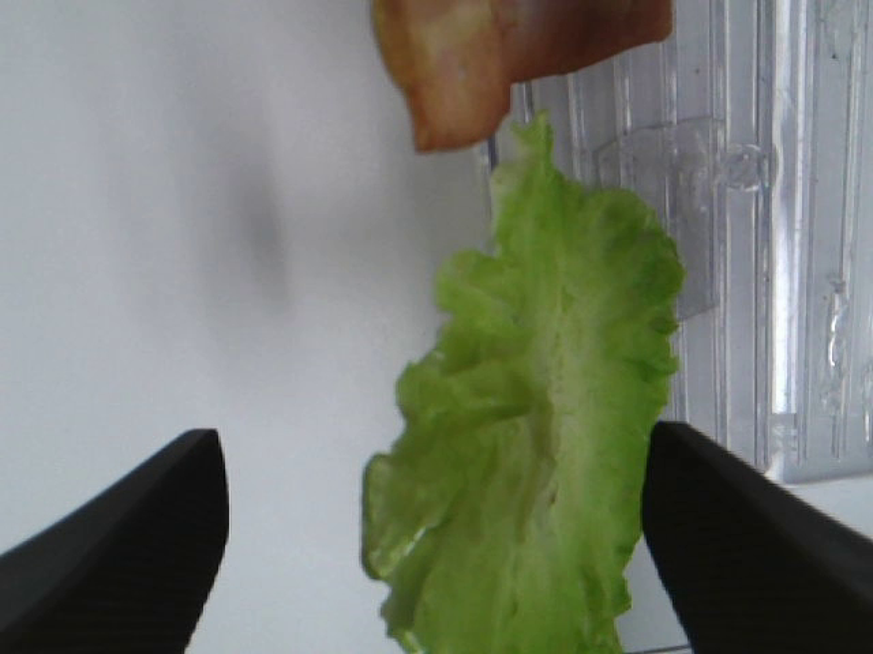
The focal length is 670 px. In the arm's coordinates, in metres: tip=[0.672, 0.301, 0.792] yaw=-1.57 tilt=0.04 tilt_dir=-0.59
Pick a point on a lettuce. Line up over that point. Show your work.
Lettuce: pixel (501, 504)
Where the gripper would land: (433, 473)
Gap right in the image ≈ 0.012 m
Gap up in the image ≈ -0.003 m
Image right, in the arm's axes = (cos(yaw), sin(yaw)) = (cos(-1.57), sin(-1.57)) = (0.001, -1.000)
Image up, in the arm's axes = (-sin(yaw), cos(yaw)) = (1.000, 0.001)
Move = gap right · image right + gap up · image up = 0.012 · (0.001, -1.000) + (-0.003) · (1.000, 0.001) = (-0.003, -0.012) m
New position = tip + move = (0.672, 0.301) + (-0.003, -0.012) = (0.669, 0.289) m
Length of the move = √((-0.003)² + (-0.012)²) = 0.012 m
Lined up before moving (within 0.02 m)? 0.012 < 0.02, so yes
